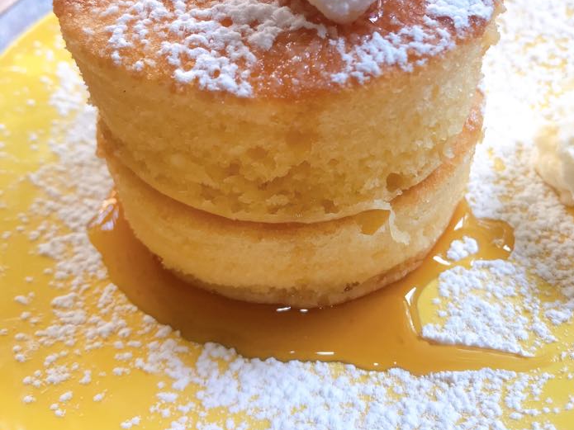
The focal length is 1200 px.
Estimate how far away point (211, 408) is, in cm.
26.9
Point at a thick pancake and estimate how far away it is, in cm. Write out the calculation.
Location: (268, 51)
Endpoints: (65, 37), (485, 47)
Size in pixels = sqrt((485 - 65)^2 + (47 - 37)^2) = 420 px
Actual size ≈ 9.6 cm
Depth = focal length * actual size / size in pixels = 1200 * 9.6 / 420 = 27.4 cm
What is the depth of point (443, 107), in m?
0.281
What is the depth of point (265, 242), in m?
0.283
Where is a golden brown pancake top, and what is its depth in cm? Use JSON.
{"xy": [257, 26], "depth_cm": 26.9}
